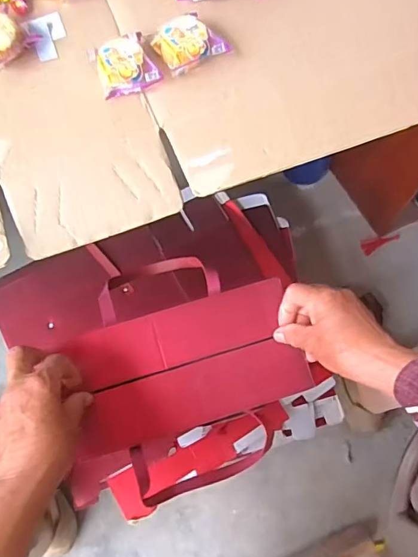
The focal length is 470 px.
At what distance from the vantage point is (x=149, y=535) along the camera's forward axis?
709 millimetres

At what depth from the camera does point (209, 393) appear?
1.553 feet

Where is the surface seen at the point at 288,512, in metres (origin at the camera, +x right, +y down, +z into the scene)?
(0.123, 0.360, 0.730)

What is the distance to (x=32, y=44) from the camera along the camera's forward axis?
1.391ft

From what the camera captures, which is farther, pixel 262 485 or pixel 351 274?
pixel 351 274

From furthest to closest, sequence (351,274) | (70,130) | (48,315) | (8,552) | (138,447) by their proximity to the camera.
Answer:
(351,274), (48,315), (138,447), (70,130), (8,552)

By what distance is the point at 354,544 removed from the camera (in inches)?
28.03

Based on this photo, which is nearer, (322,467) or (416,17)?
(416,17)

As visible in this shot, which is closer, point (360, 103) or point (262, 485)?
point (360, 103)

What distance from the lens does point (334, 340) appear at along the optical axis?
410 mm

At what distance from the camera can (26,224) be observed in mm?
381

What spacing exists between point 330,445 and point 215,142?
1.821 ft

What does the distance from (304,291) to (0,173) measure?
0.288 metres

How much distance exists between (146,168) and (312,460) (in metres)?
0.567

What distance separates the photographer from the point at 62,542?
0.664 meters

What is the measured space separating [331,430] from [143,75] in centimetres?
60.6

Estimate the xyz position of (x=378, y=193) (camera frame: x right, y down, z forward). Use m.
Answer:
(0.295, -0.148, 0.829)

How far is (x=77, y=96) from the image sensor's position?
0.409 meters

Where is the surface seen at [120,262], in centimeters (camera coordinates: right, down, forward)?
(-13.2, -2.3, 70.4)

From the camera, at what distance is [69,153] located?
1.288ft

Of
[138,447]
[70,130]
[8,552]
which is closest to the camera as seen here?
[8,552]

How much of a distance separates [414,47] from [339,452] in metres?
0.586

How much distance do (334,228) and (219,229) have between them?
0.276 m
